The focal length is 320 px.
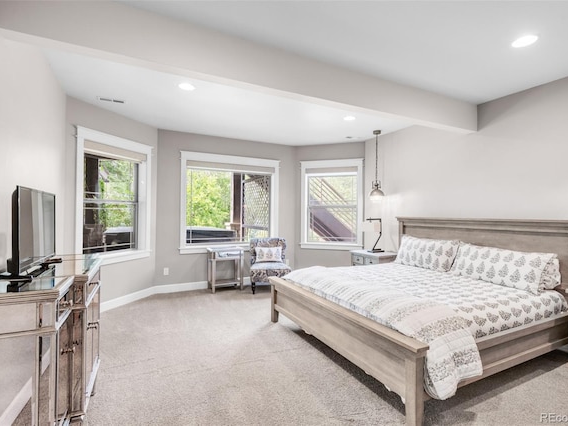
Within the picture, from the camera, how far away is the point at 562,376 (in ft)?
8.36

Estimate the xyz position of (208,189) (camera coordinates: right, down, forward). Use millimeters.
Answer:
(-1311, -408, 5563)

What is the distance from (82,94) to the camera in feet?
11.7

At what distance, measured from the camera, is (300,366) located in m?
2.68

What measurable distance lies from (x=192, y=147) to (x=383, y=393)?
437 centimetres

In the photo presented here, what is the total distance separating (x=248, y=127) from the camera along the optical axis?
190 inches

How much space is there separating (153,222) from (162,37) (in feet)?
10.7

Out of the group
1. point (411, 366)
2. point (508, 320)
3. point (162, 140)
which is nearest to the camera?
point (411, 366)

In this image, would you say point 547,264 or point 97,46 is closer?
point 97,46

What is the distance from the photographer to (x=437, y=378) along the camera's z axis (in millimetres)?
1868

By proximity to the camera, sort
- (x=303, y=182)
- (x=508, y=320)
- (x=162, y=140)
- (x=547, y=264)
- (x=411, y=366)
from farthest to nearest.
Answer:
1. (x=303, y=182)
2. (x=162, y=140)
3. (x=547, y=264)
4. (x=508, y=320)
5. (x=411, y=366)

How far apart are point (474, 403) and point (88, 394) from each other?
2581 mm

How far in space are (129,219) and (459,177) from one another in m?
4.57

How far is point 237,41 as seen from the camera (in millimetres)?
2419

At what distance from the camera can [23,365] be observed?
74.9 inches

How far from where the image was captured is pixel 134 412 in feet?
6.82

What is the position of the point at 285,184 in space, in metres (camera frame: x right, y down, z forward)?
(0.03, -0.53, 6.00)

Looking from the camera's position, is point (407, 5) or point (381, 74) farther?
point (381, 74)

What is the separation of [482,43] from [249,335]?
3319 millimetres

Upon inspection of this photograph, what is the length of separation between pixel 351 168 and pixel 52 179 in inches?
172

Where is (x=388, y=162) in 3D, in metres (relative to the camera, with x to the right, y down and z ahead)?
(1.69, -0.81, 5.15)

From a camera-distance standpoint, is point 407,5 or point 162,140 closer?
point 407,5

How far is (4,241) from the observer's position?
2.10m
